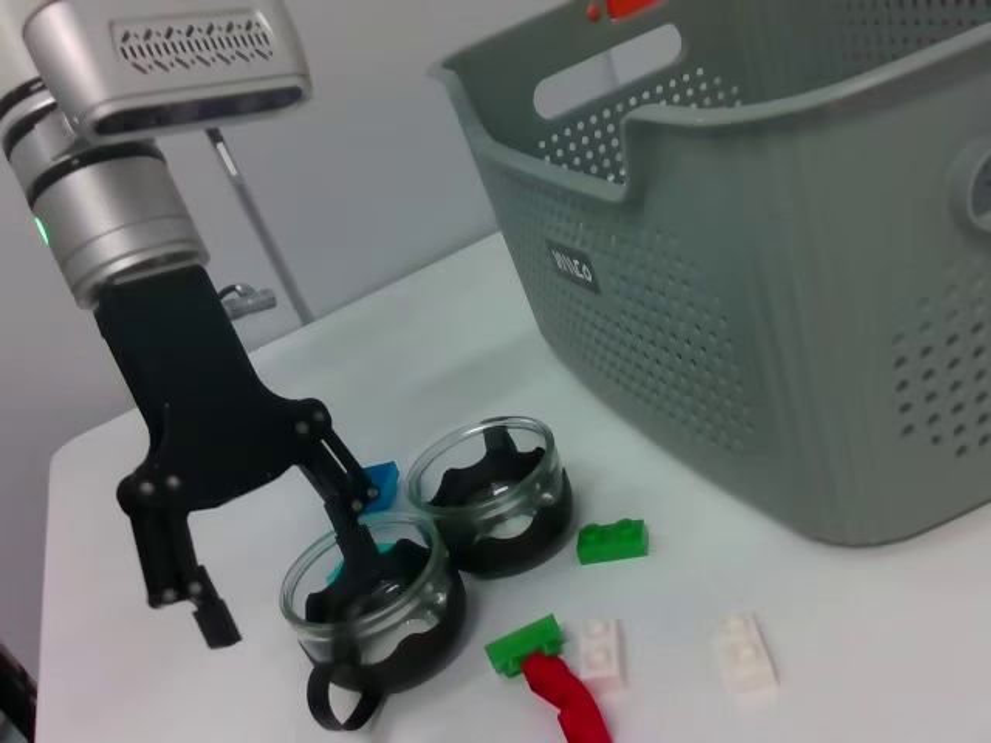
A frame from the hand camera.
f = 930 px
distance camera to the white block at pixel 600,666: 36.9 cm
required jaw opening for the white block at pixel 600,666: 1.5 cm
